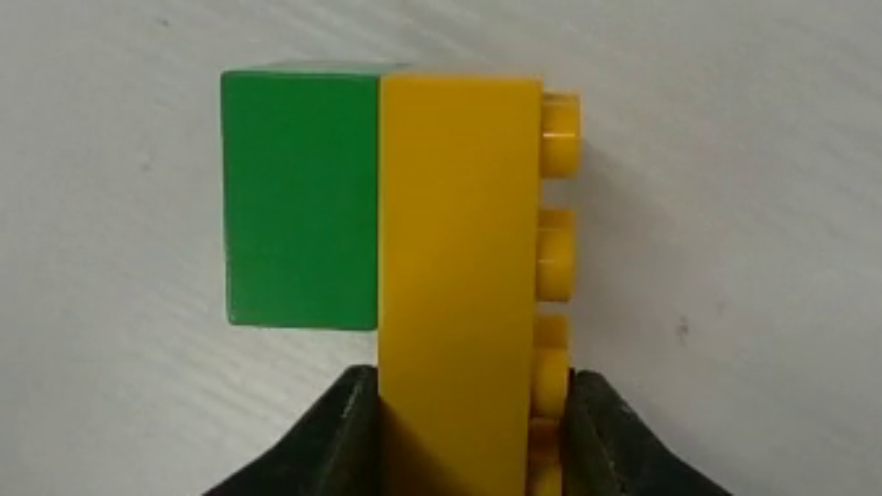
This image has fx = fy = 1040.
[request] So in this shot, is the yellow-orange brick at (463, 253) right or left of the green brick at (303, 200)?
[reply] right
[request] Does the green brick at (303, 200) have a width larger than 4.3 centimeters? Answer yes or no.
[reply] No.
